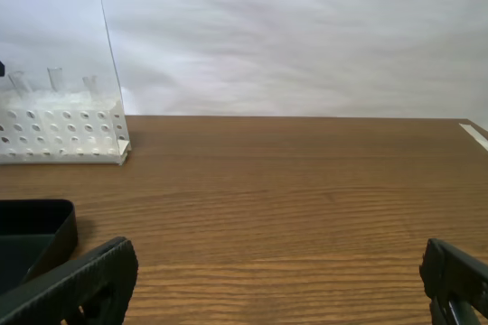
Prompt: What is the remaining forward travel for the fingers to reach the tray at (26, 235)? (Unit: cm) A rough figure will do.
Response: 13

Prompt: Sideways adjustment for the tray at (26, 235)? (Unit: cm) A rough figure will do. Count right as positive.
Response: -28

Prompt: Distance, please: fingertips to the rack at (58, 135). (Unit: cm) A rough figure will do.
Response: 44

